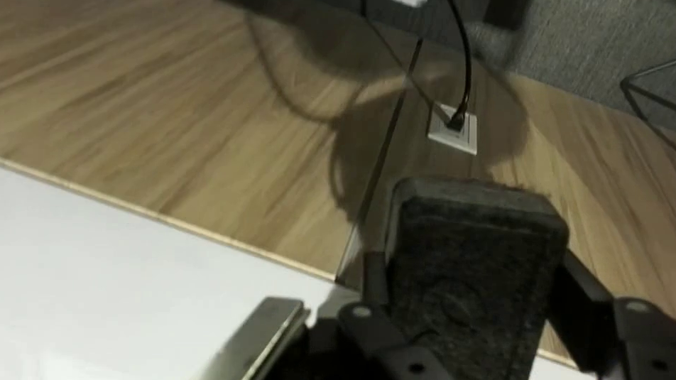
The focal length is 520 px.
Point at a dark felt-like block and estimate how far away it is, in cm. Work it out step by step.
Position in the image: (474, 243)
Opposite edges: (379, 263), (548, 303)
Apparent size = √((548 - 379)² + (303 - 263)²) = 174 px
Real size ≈ 4.9 cm
Distance from the camera = focal length × real size / apparent size = 520 × 4.9 / 174 = 14.6 cm
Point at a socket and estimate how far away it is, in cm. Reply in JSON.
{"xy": [454, 130], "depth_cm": 84.9}
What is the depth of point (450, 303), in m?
0.145
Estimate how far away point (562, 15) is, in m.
1.138
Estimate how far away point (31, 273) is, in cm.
39.7
